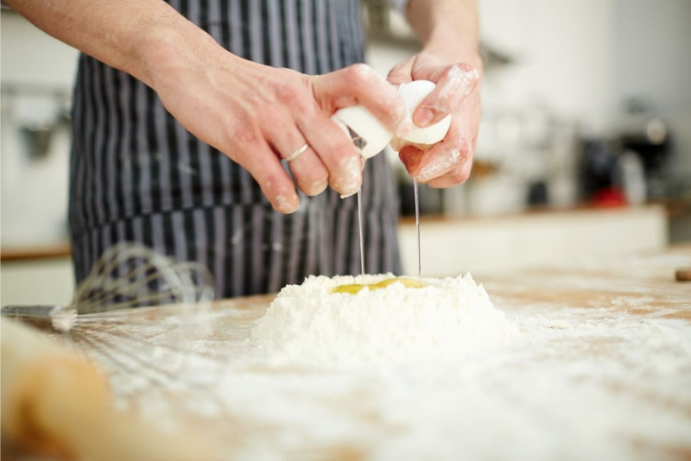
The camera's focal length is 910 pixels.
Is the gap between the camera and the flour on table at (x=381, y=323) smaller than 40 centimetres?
no
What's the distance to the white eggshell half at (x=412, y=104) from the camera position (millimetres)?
The white eggshell half at (x=412, y=104) sits about 593 millimetres away.
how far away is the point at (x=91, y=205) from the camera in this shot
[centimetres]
81.7 centimetres.
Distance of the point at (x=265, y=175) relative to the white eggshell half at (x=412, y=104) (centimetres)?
roughly 10.6 centimetres
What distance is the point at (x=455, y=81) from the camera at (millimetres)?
The camera is 597 millimetres from the point at (x=455, y=81).
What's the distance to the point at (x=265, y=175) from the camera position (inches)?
The point at (x=265, y=175) sits about 23.2 inches away.
